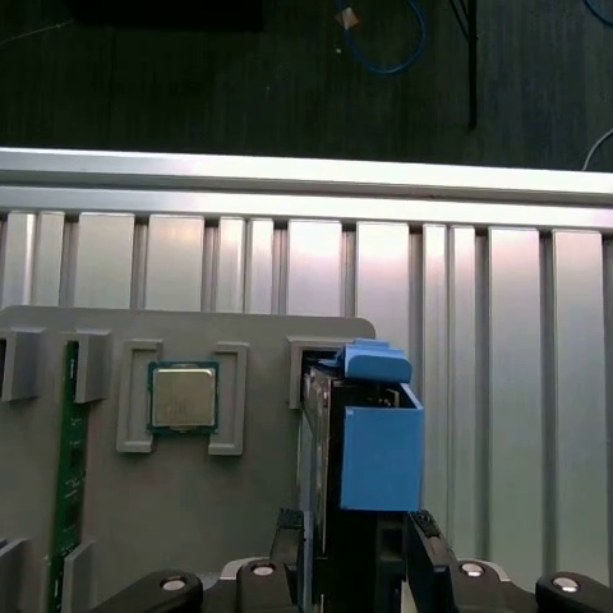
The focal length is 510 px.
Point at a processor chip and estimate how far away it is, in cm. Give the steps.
Location: (183, 388)
Edges: (182, 363), (182, 432)
Size in the image = 432 - 363 = 69 px
Physical size: about 3.6 cm
Distance from the camera = focal length * physical size / size in the image = 510 * 3.6 / 69 = 26.6 cm
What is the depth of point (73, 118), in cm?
109.5
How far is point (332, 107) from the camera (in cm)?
113.4
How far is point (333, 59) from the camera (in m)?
1.145
